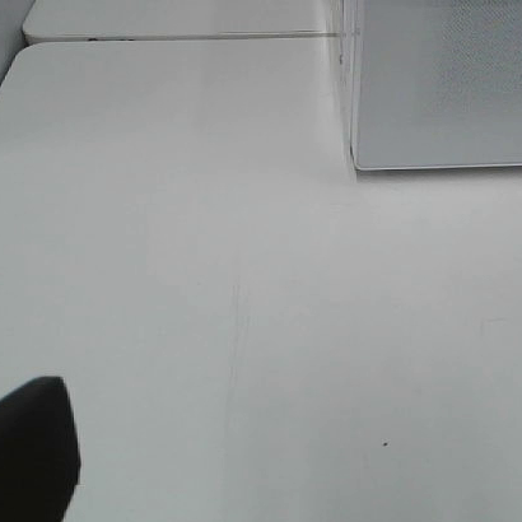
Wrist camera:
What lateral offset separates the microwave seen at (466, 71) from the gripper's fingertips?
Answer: The lateral offset of the microwave seen at (466, 71) from the gripper fingertips is 10.7 centimetres right.
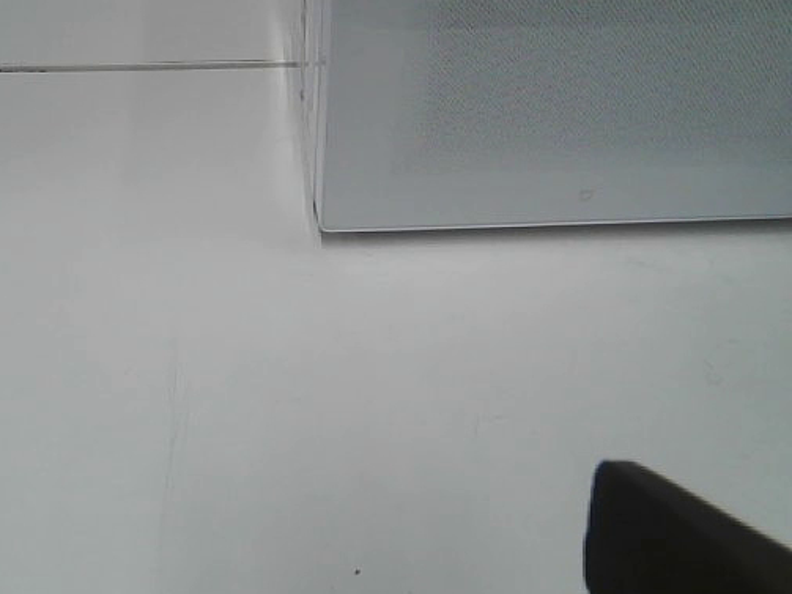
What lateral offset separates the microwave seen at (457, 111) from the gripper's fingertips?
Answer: The lateral offset of the microwave seen at (457, 111) from the gripper fingertips is 10.7 centimetres right.
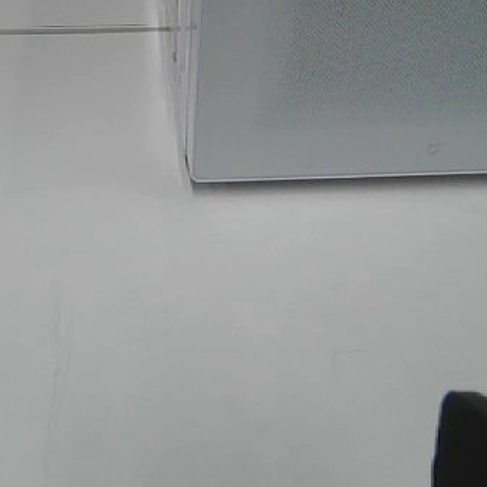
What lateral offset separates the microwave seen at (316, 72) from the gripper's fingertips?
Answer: The lateral offset of the microwave seen at (316, 72) from the gripper fingertips is 10.6 centimetres right.
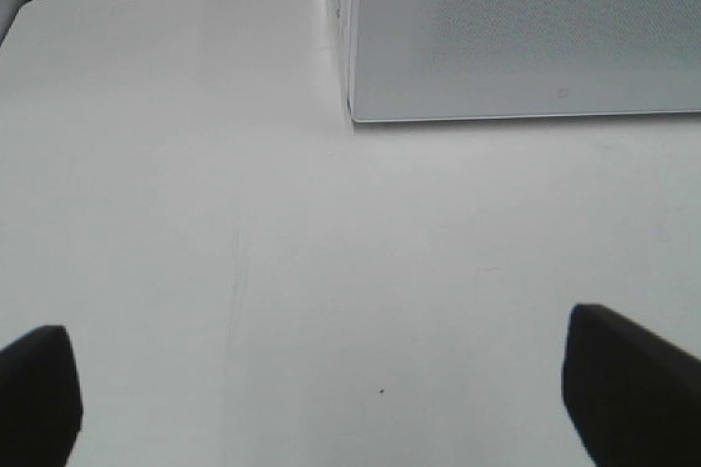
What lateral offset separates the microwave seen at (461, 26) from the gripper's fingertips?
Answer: The lateral offset of the microwave seen at (461, 26) from the gripper fingertips is 10.6 centimetres right.
